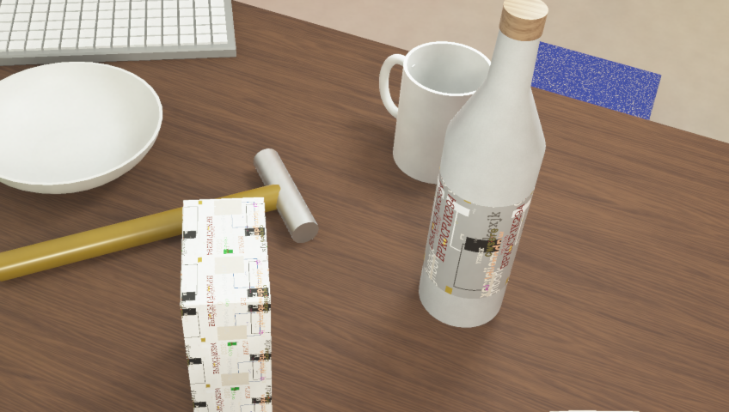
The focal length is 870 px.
Looking through the camera, the box at <226, 305> is about 56.8 centimetres away.
Looking through the camera, the bowl at <74, 126> is about 91.4 centimetres away.
Looking through the camera, the mug at <429, 106> is about 82.9 centimetres away.
Looking through the camera, the spot at pixel <168, 210> is about 81.0 centimetres away.
